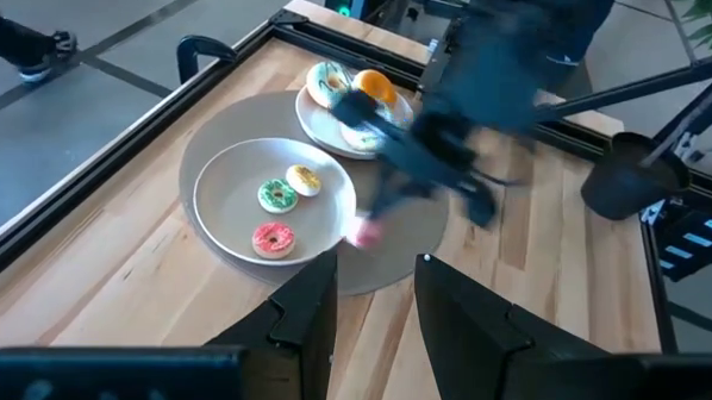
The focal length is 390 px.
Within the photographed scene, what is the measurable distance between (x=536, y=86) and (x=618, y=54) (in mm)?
3215

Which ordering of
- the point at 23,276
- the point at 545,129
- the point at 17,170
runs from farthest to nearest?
the point at 17,170 → the point at 545,129 → the point at 23,276

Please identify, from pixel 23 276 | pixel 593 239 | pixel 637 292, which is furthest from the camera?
pixel 593 239

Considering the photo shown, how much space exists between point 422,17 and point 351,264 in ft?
7.192

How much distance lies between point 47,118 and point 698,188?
222.6cm

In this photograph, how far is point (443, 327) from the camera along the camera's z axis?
0.084 meters

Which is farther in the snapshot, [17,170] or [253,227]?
[17,170]

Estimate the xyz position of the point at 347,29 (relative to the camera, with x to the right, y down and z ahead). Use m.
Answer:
(-0.020, -0.370, 0.839)

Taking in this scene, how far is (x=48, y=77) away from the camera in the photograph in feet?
5.973

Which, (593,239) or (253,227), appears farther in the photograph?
(593,239)

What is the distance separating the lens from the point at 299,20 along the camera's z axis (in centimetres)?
80.2

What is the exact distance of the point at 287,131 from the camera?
60.4 centimetres

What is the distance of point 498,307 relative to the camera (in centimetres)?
7.4

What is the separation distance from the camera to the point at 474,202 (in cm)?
35.5

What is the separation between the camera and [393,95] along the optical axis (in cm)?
65.2

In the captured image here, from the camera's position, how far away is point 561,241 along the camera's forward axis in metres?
0.578

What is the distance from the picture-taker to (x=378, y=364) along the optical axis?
407 mm

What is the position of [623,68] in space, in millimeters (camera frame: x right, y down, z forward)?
(1823, -899, 2653)

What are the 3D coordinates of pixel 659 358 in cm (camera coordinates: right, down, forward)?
(2.8, 1.5, 3.6)

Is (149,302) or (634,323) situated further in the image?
(634,323)

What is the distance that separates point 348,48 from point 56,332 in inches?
26.63

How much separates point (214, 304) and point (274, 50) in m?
0.521

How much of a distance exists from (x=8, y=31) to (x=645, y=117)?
2.996 metres
